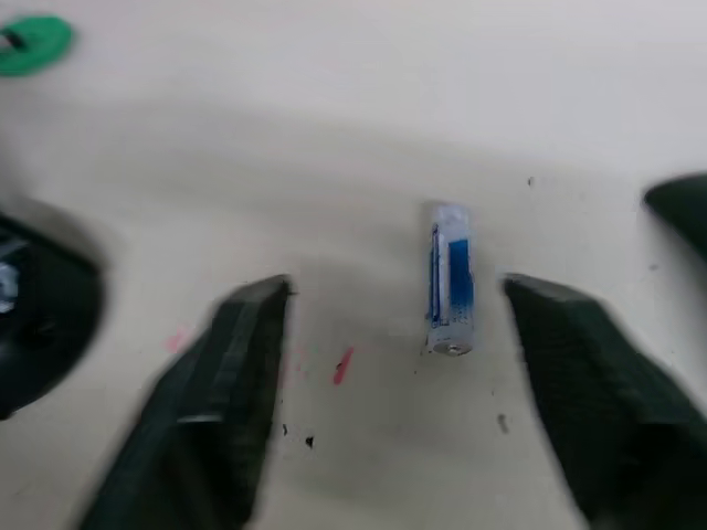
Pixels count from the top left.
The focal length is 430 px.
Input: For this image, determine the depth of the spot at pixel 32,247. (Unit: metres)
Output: 0.131 metres
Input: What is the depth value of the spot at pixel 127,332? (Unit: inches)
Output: 5.5 inches
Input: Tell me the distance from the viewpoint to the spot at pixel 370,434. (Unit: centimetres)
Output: 11.7 centimetres
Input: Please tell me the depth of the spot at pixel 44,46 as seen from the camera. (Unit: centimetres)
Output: 21.4 centimetres
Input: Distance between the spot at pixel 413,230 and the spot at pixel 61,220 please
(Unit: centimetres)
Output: 13.5 centimetres
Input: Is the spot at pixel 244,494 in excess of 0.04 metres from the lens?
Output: Yes
